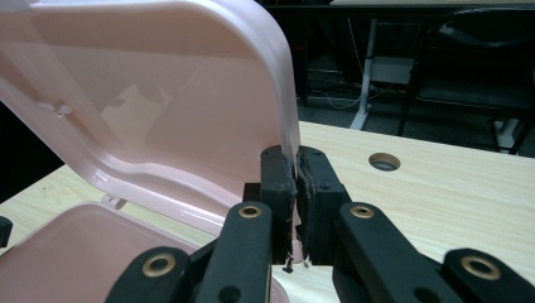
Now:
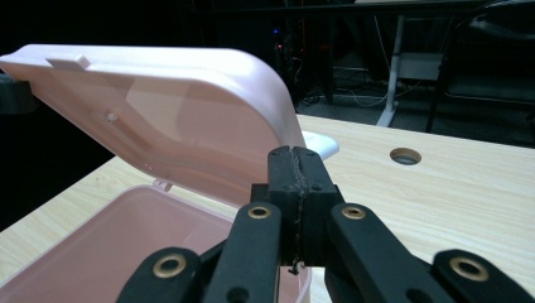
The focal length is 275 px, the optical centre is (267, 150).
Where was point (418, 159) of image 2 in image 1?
[397, 165]
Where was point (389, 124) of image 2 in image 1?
[362, 127]
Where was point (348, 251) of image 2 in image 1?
on the gripper
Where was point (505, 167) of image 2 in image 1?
[482, 173]
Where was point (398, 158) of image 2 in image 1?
[376, 163]
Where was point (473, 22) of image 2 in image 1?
[442, 28]
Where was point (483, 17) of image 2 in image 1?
[452, 23]
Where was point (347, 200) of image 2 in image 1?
hidden
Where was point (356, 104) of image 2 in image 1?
[330, 106]
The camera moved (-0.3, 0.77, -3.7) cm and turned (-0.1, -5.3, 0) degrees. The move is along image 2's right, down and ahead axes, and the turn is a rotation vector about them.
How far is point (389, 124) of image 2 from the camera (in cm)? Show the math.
Match in image 1: (362, 127)
Lens distortion: small
Corrected for the turn = (362, 127) rotated by (0.1, 5.3, 0) degrees = (392, 126)
Parallax in x = 392 - 389 = 3 px, too small to triangulate
Estimated depth ≈ 162.9 cm
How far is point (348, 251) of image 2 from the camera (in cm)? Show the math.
Match in image 1: it moves with the camera, so can't triangulate
Estimated depth ≈ 5.9 cm
